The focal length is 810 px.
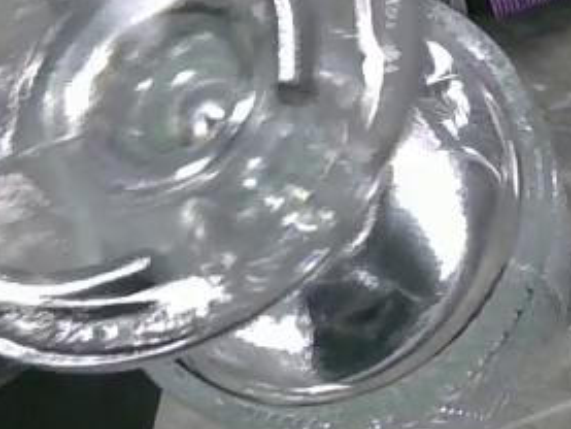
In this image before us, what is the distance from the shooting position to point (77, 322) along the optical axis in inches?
3.36

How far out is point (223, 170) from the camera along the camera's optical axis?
85 mm

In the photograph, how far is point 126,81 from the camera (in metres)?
0.090

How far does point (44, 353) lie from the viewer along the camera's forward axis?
8.8 cm

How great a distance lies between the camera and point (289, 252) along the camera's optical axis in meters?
0.082

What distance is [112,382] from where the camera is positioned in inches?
5.00

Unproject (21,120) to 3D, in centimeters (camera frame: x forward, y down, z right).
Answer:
(9.0, -1.0, -2.7)

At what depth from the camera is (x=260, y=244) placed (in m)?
0.082

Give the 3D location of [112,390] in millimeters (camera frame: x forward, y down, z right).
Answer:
(127, 26, -25)

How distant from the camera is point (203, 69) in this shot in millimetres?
88

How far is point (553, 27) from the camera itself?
12.48 inches
